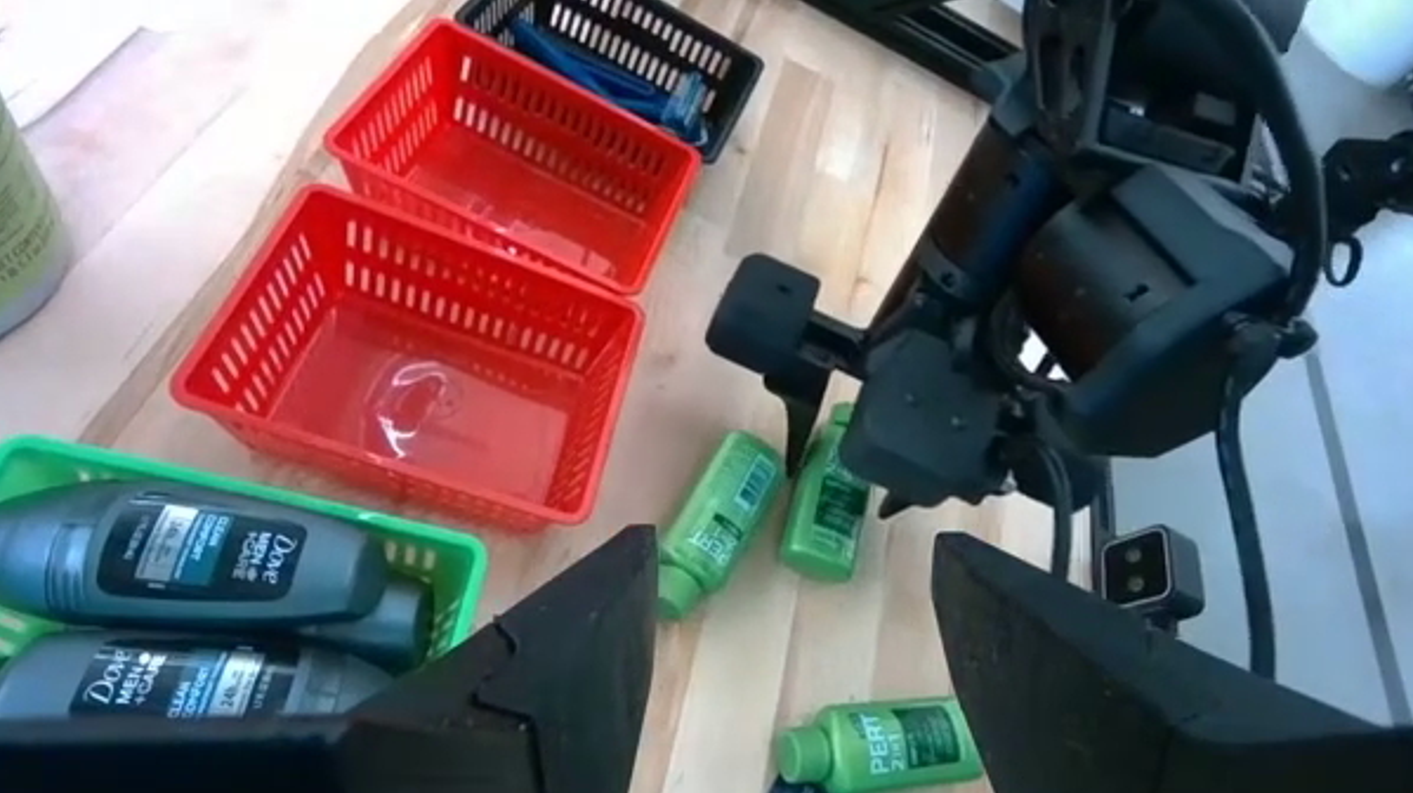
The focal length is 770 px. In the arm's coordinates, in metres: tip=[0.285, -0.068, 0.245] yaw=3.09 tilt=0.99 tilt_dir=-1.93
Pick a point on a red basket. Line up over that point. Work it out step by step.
Red basket: at (409, 362)
Spot straight below the gripper: (498, 783)
Error right in the picture ≈ -0.071 m
Error up in the picture ≈ 0.175 m
Picture right, in the arm's axes = (cos(yaw), sin(yaw)) = (cos(3.09), sin(3.09)) = (-0.999, 0.052)
Picture up, in the arm's axes = (-sin(yaw), cos(yaw)) = (-0.052, -0.999)
Move = error right × picture right + error up × picture up = -0.071 × (-0.999, 0.052) + 0.175 × (-0.052, -0.999) = (0.062, -0.179) m
Goal = tip + move = (0.285, -0.068) + (0.062, -0.179) = (0.347, -0.247) m
Length of the move = √(0.062² + (-0.179)²) = 0.189 m
Already lined up (within 0.02 m)? 0.189 ≥ 0.02, so no
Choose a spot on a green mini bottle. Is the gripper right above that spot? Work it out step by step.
Green mini bottle: at (829, 506)
Spot straight below the gripper: (498, 783)
Error right in the picture ≈ 0.134 m
Error up in the picture ≈ 0.130 m
Picture right, in the arm's axes = (cos(yaw), sin(yaw)) = (cos(3.09), sin(3.09)) = (-0.999, 0.052)
Picture up, in the arm's axes = (-sin(yaw), cos(yaw)) = (-0.052, -0.999)
Move = error right × picture right + error up × picture up = 0.134 × (-0.999, 0.052) + 0.130 × (-0.052, -0.999) = (-0.141, -0.123) m
Goal = tip + move = (0.285, -0.068) + (-0.141, -0.123) = (0.144, -0.191) m
Length of the move = √((-0.141)² + (-0.123)²) = 0.187 m
Lined up (within 0.02 m)? 0.187 ≥ 0.02, so no
